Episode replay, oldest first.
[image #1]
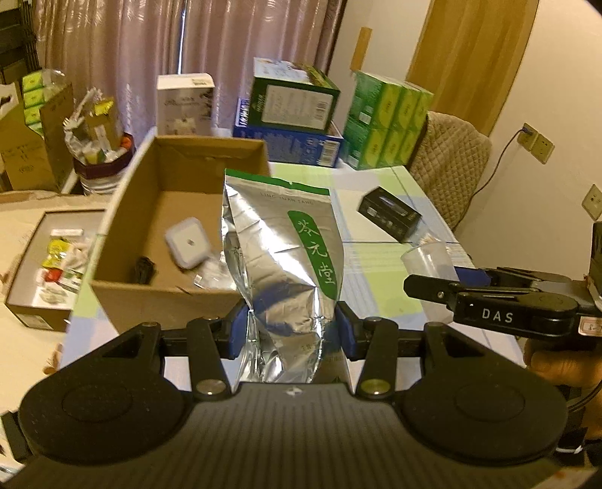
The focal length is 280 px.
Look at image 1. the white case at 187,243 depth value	41 centimetres
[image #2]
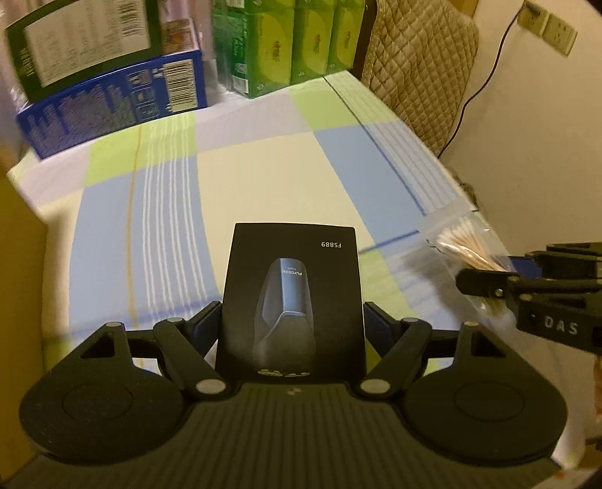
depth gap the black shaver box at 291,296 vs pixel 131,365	8 centimetres
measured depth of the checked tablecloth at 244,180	28 centimetres
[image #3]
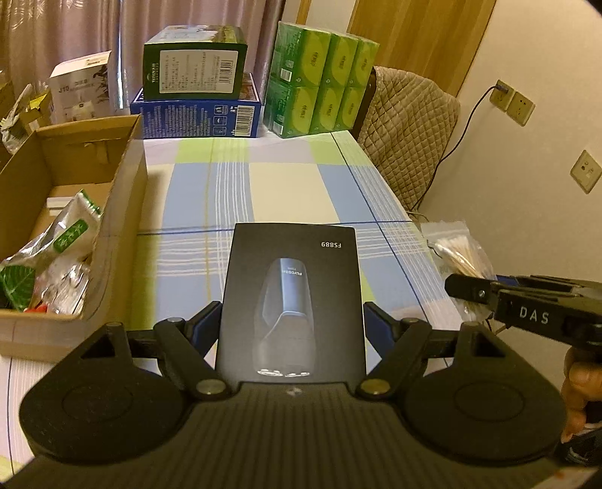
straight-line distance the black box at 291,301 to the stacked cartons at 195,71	50 centimetres
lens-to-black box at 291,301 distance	14 centimetres
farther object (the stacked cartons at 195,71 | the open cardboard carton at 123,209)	the stacked cartons
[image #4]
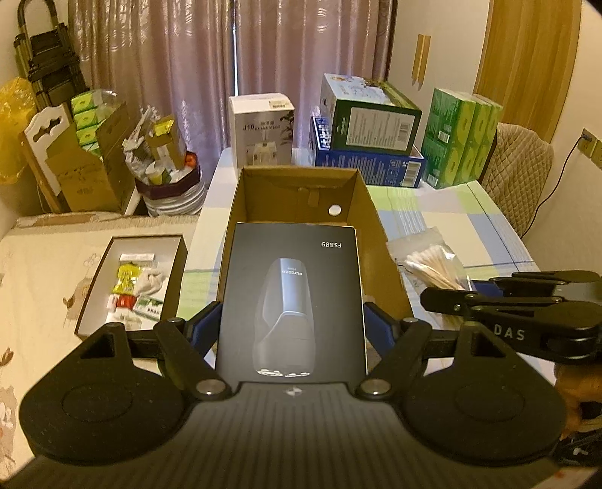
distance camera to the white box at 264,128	58 centimetres
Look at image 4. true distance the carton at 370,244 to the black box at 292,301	31 centimetres
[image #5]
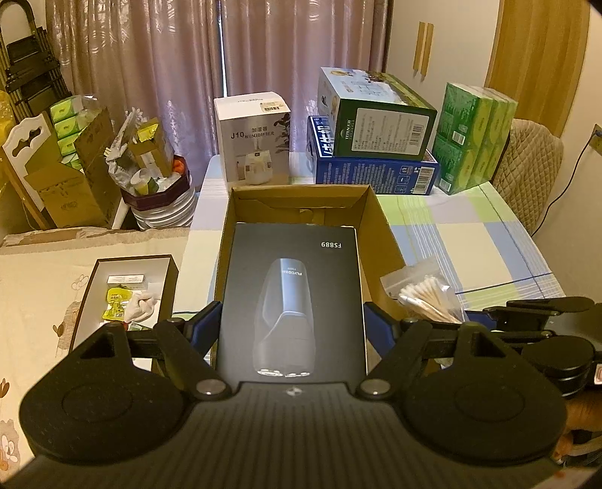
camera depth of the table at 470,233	54 centimetres
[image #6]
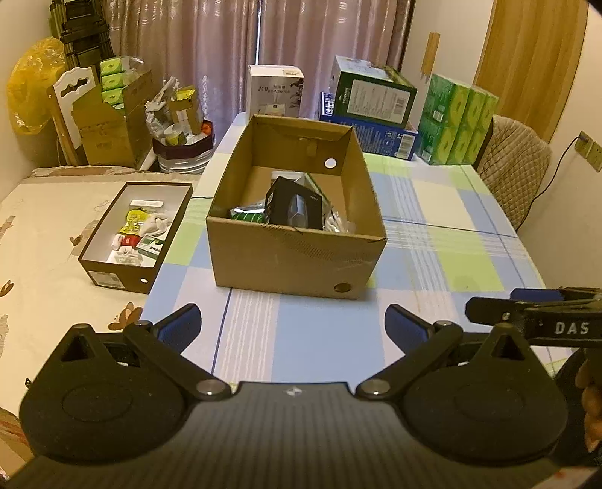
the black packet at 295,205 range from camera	39 centimetres
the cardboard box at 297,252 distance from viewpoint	33 centimetres
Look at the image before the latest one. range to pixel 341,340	13 centimetres
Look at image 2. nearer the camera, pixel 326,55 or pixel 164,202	pixel 164,202
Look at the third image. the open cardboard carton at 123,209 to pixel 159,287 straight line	11 centimetres
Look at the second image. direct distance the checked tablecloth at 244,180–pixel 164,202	9 centimetres
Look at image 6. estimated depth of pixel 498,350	7 centimetres
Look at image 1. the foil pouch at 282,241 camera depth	14 centimetres
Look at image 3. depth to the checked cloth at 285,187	51 centimetres
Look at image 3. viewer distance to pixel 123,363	6 centimetres
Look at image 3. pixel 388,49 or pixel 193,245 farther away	pixel 388,49
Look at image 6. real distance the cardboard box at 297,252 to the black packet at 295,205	9 centimetres
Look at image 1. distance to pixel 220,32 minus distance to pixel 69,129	40 centimetres
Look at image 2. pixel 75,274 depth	20 centimetres
